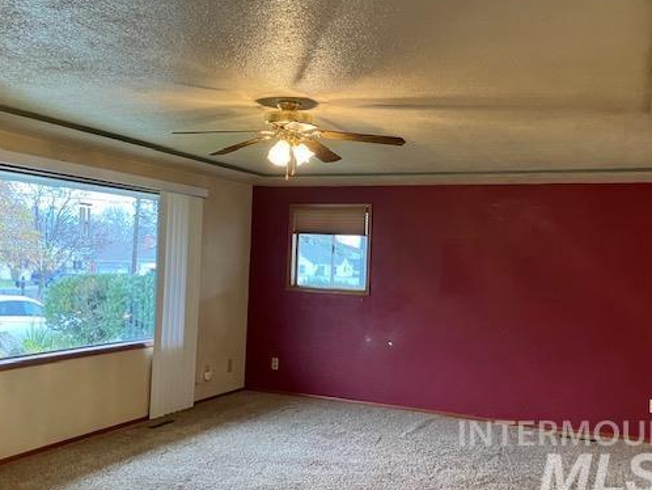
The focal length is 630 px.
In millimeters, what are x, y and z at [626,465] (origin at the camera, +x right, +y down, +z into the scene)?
(2125, 1560, 4364)

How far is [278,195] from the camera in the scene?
21.5 ft

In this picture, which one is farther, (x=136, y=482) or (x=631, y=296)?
(x=631, y=296)

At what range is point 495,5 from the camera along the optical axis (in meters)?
1.82

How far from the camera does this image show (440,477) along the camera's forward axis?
13.3 ft

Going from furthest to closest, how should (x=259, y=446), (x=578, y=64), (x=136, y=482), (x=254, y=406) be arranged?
(x=254, y=406) > (x=259, y=446) > (x=136, y=482) > (x=578, y=64)

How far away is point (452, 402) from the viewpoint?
5711 millimetres

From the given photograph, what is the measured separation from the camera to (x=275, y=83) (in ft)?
8.89

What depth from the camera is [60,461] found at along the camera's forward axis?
4.15 meters

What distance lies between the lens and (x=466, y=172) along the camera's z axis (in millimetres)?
5186

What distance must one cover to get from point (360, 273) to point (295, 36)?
4.17 metres

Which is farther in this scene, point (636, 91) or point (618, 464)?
point (618, 464)

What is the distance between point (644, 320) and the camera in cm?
504

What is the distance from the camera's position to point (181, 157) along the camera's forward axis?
4.89 metres

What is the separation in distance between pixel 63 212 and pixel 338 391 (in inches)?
121

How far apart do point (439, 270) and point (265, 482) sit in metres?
2.69

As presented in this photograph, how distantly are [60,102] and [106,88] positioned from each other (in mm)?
473

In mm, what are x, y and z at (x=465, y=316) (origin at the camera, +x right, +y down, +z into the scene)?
(1268, 649, 5667)

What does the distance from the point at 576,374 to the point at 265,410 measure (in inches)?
108

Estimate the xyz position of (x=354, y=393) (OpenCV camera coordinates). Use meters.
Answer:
(0.28, 1.45, 6.12)

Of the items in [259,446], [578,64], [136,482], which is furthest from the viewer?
[259,446]

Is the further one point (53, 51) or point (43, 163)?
point (43, 163)

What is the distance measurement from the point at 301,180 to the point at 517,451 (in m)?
3.11
